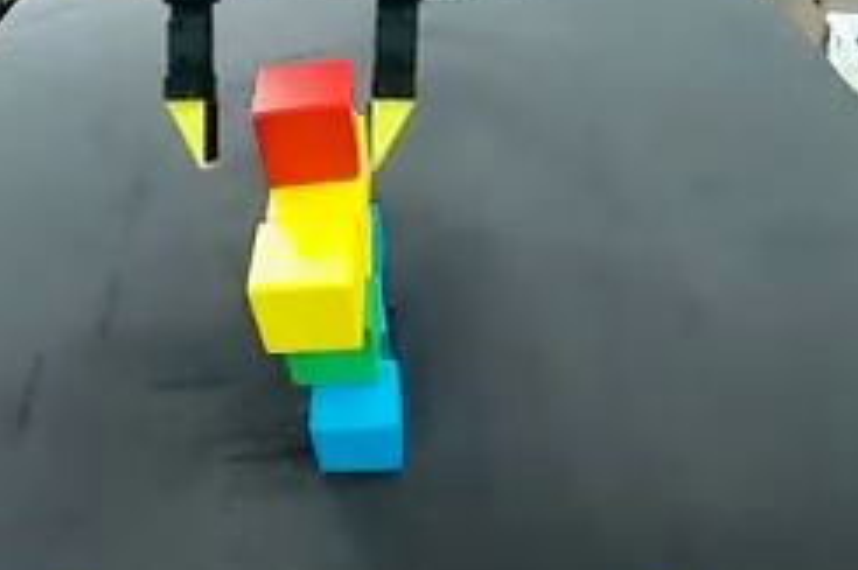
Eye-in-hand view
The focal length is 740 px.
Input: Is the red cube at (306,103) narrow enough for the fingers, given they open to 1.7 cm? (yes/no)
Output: No
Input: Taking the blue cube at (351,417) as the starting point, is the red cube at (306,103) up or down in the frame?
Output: Up
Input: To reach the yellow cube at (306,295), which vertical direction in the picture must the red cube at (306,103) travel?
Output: Down
